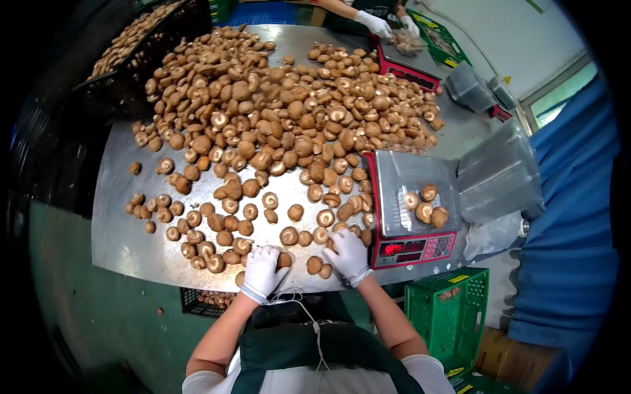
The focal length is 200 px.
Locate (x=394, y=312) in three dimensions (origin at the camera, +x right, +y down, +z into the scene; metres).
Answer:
(0.164, 0.234, 0.359)

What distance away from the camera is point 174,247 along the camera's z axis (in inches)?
17.89

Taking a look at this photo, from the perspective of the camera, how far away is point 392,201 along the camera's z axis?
1.517ft

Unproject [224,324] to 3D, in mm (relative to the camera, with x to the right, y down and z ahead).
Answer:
(-188, 249, 327)

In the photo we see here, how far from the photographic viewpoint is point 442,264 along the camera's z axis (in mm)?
577

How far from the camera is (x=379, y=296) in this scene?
386 millimetres

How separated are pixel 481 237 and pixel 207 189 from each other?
2.826 ft

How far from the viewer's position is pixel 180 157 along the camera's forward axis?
490mm

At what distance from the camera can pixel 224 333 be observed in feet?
1.02

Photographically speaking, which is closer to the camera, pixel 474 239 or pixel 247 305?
pixel 247 305

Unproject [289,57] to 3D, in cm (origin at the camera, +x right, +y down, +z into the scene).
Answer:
(-9.9, -52.2, 59.3)

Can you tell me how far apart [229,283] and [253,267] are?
14.0 centimetres

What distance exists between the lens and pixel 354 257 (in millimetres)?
433

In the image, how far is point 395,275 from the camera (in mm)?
538

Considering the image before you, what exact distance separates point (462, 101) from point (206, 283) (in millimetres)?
1327

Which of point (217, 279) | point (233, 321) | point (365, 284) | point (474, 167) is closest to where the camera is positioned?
point (233, 321)

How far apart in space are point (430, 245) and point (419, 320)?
43.1cm

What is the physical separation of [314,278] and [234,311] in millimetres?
224

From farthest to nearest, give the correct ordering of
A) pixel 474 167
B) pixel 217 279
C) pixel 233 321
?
pixel 474 167, pixel 217 279, pixel 233 321

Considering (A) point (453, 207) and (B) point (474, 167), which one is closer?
(A) point (453, 207)

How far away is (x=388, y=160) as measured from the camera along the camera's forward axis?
1.583 feet

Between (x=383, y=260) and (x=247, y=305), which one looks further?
(x=383, y=260)

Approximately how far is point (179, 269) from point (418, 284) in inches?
34.64
